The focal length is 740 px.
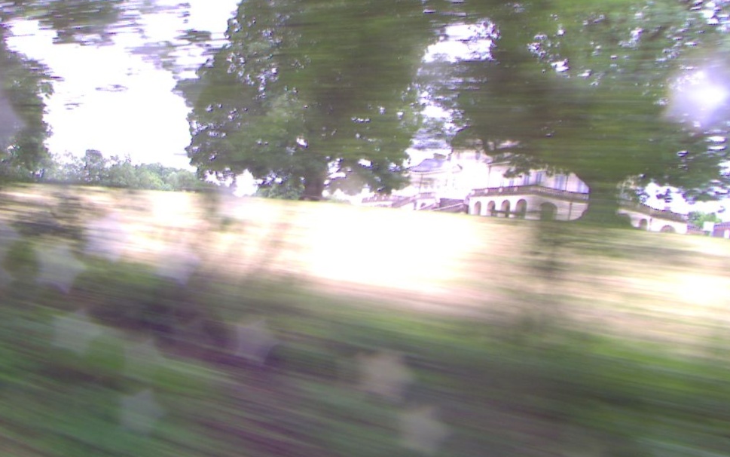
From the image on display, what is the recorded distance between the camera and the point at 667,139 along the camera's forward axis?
215 inches

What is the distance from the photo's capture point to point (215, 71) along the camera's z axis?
8.85 meters

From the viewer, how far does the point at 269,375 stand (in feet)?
20.0

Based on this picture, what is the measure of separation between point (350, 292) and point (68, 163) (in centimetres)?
443

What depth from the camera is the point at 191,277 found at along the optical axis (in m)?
7.49

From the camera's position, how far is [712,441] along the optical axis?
5132mm

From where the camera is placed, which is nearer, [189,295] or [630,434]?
[630,434]

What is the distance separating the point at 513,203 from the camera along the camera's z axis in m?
3.91

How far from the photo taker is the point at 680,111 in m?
5.69

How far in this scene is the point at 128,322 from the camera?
7181mm

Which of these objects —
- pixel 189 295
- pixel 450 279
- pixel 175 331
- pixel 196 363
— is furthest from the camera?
pixel 450 279

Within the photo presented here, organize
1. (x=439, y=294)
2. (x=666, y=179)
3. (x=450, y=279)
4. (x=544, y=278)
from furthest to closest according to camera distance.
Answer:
(x=450, y=279) → (x=439, y=294) → (x=666, y=179) → (x=544, y=278)

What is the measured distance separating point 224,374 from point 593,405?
2777mm

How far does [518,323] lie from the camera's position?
151 inches

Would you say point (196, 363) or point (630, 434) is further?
point (196, 363)

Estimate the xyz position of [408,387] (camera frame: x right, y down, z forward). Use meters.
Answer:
(0.31, 1.13, 5.53)

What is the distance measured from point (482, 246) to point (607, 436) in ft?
54.2

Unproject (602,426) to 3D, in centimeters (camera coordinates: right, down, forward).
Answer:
(172, 140, 565)

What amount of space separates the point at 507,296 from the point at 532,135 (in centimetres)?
79

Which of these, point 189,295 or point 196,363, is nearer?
point 196,363

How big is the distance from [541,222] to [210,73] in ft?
24.1

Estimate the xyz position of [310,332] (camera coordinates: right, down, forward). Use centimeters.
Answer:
(-58, 104, 763)

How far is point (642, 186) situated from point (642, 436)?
1.89 m
